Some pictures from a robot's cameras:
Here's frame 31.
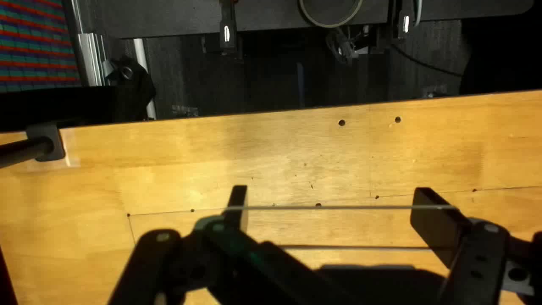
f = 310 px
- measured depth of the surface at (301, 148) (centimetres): 46.0
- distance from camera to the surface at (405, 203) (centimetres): 47.7
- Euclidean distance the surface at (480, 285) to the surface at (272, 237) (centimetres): 42.7
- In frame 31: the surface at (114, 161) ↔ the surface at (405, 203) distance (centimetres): 44.8
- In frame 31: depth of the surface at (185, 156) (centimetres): 46.7
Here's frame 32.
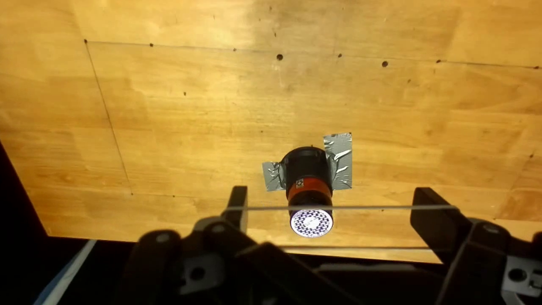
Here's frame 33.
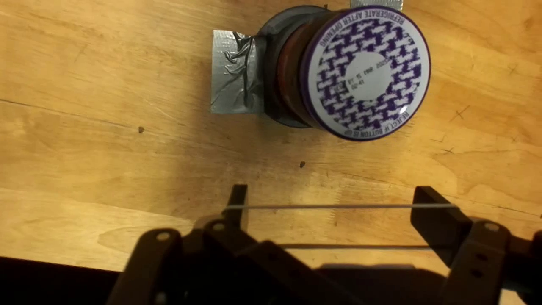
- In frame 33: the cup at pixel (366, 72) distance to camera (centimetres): 15.3
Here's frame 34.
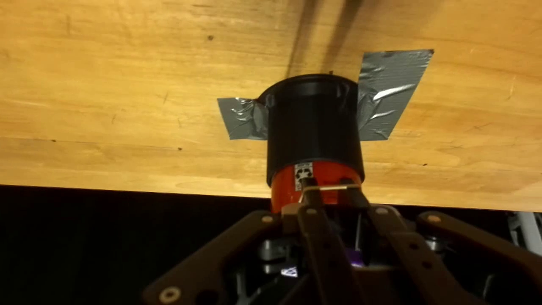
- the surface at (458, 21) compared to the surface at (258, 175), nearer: surface at (458, 21)
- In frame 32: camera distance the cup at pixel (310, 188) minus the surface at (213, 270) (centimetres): 36.9
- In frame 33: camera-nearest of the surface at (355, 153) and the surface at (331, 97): surface at (331, 97)
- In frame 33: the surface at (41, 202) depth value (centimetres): 28.6
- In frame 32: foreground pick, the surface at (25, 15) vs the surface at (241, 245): surface at (241, 245)
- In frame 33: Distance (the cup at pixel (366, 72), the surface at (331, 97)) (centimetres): 2.1
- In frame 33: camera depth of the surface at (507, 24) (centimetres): 29.5
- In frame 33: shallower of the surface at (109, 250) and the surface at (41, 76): surface at (41, 76)
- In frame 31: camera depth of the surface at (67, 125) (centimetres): 47.5
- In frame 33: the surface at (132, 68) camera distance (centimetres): 26.4
